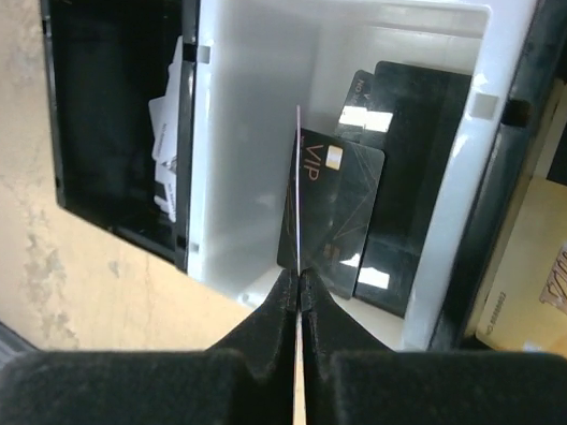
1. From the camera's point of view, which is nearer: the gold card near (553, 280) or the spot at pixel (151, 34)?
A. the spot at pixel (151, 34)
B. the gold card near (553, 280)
B
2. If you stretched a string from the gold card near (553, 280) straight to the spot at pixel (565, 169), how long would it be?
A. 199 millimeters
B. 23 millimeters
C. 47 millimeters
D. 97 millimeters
C
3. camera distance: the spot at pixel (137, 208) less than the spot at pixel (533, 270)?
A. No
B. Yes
A
